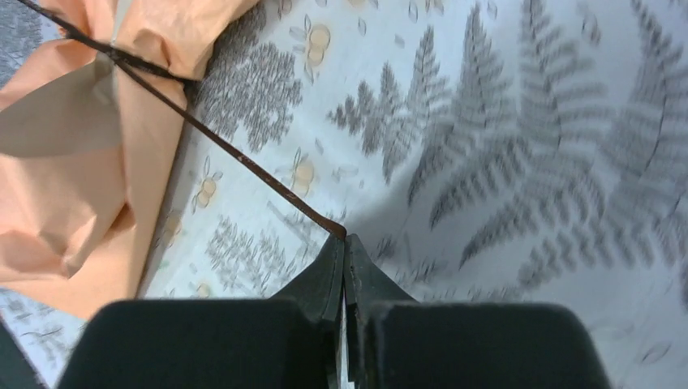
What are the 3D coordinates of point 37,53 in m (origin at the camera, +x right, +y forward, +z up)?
(-0.165, 0.185, 0.077)

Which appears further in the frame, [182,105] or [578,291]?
[182,105]

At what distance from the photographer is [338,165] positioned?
15.4cm

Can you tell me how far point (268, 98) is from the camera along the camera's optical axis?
16.8 centimetres

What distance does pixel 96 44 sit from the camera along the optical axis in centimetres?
17.7

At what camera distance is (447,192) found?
13.5cm

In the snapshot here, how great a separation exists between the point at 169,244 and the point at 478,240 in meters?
0.170

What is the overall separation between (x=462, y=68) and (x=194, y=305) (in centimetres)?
12.7

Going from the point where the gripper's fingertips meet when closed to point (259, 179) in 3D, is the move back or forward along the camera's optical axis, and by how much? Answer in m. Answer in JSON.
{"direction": "forward", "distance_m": 0.024}

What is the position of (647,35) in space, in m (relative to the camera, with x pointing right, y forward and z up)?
(0.093, 0.107, 0.050)

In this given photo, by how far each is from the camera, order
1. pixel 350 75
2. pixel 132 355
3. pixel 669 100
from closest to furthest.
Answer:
pixel 132 355 → pixel 669 100 → pixel 350 75

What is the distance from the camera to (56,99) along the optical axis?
16.6cm

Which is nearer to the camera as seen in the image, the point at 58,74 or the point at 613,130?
the point at 613,130

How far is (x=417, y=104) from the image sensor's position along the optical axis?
138mm

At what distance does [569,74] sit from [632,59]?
0.055ft

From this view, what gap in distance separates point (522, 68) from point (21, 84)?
0.786 feet

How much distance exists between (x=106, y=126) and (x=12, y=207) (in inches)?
2.17

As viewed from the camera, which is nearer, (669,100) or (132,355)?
(132,355)

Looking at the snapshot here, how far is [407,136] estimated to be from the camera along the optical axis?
14.1 centimetres

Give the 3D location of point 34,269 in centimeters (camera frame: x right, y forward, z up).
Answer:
(-15.0, 16.6, -3.4)

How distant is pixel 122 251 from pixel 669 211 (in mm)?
239

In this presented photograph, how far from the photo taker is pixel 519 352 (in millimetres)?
30

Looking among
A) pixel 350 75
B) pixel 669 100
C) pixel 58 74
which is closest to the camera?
pixel 669 100

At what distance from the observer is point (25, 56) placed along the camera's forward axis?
258mm

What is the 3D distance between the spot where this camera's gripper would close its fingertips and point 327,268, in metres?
0.048

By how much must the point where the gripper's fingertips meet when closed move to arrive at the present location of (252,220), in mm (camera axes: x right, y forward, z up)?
(-47, 27, 7)

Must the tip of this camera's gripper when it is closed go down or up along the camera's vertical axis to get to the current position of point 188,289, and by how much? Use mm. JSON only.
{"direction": "down", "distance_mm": 34}
